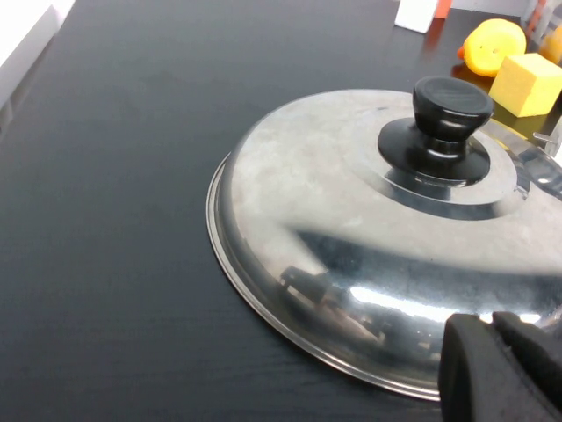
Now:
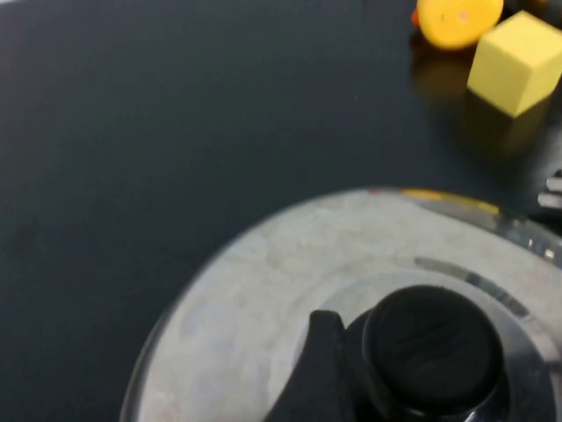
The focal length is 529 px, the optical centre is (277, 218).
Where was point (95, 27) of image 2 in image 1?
out of view
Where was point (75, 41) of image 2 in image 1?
out of view
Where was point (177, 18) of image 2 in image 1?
out of view
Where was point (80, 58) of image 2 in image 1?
out of view
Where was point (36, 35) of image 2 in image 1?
out of view
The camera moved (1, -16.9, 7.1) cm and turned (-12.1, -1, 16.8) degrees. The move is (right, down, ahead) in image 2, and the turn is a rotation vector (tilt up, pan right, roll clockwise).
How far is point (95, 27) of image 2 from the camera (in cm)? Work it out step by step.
Match in image 1: out of view, so can't triangulate
Estimated depth ~ 34.9 cm
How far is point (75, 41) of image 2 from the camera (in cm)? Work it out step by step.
Match in image 1: out of view, so can't triangulate
Estimated depth ~ 34.1 cm
